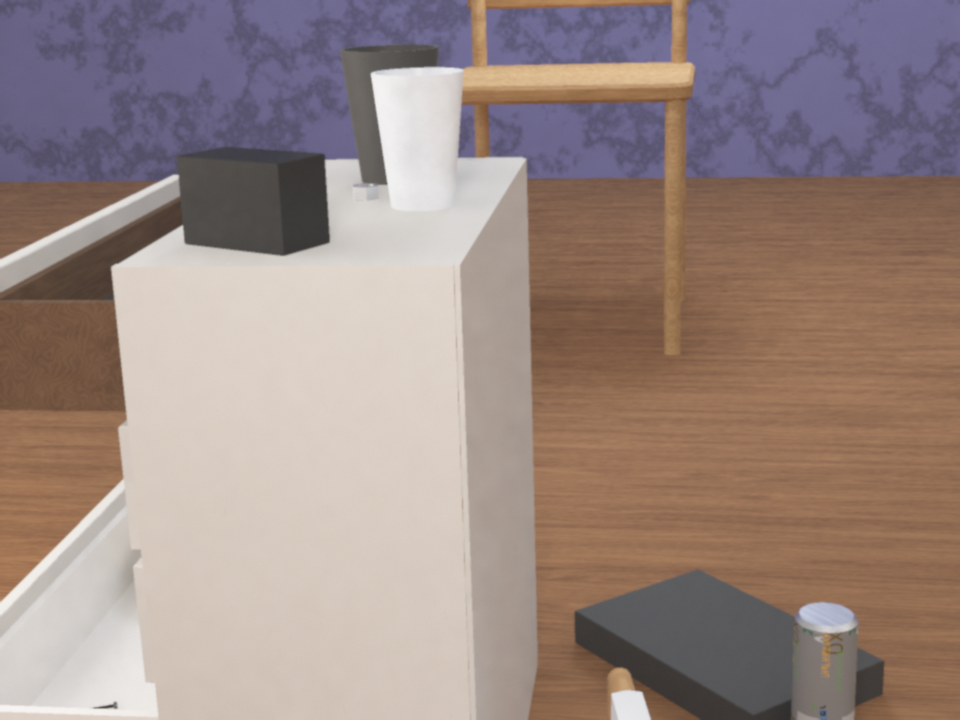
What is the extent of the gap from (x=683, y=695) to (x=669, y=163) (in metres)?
1.24

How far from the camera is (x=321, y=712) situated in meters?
0.98

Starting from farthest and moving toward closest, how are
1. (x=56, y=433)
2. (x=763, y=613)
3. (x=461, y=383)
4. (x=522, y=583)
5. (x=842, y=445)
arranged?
(x=56, y=433) → (x=842, y=445) → (x=763, y=613) → (x=522, y=583) → (x=461, y=383)

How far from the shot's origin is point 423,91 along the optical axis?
103.2cm

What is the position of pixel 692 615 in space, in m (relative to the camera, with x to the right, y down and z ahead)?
(0.213, 0.256, 1.454)

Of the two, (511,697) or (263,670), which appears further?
(511,697)

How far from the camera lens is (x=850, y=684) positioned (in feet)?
4.03

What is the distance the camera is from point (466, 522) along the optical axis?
3.054 feet

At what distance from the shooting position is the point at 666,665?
135.9 cm

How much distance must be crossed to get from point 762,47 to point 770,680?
3116 millimetres

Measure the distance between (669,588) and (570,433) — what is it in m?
0.61

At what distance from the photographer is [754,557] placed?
1672 mm

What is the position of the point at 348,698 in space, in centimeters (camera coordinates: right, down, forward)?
(-8.8, 22.7, 97.3)

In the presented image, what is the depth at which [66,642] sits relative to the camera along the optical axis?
1.24 metres

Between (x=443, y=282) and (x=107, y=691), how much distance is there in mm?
527

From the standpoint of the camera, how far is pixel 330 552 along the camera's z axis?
3.098ft
